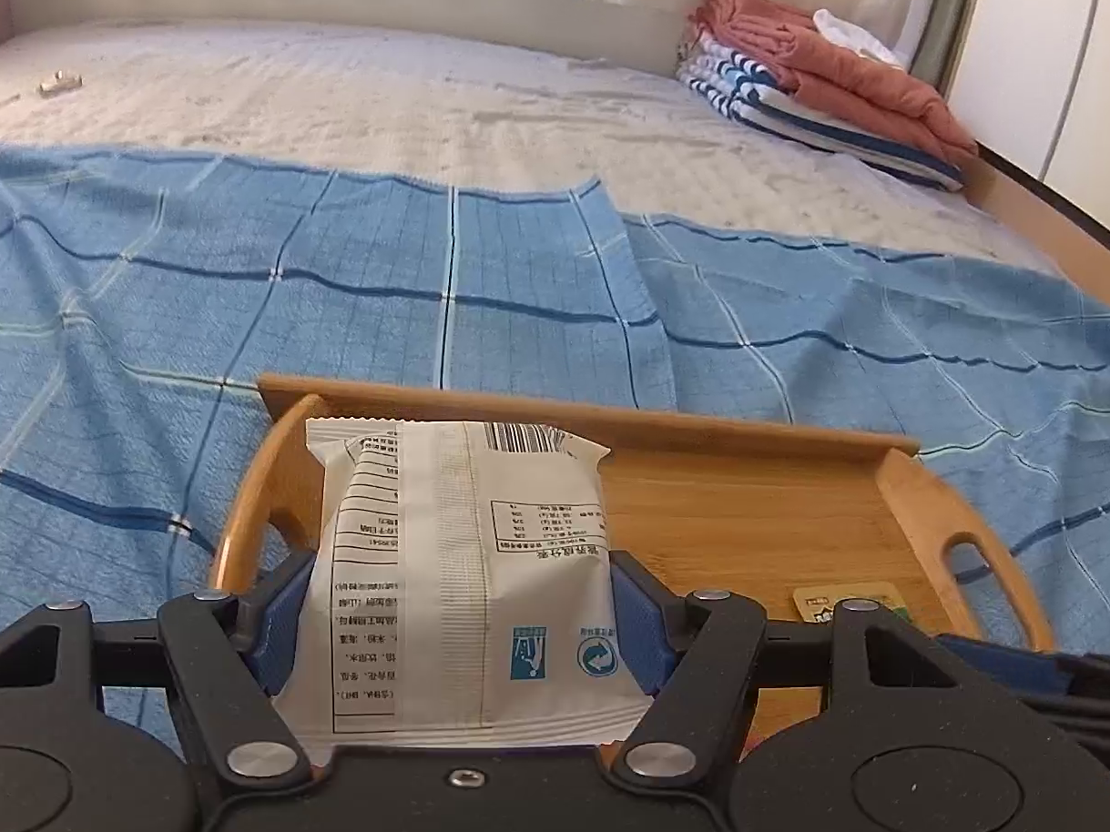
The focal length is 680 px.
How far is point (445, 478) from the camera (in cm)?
14.9
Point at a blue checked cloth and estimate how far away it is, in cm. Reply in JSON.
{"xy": [14, 334], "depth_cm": 31.8}
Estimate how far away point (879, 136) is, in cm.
101.7
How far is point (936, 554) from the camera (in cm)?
28.7
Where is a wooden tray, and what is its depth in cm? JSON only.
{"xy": [762, 502], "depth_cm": 31.1}
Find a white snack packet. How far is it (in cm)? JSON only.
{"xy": [460, 581], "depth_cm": 13.0}
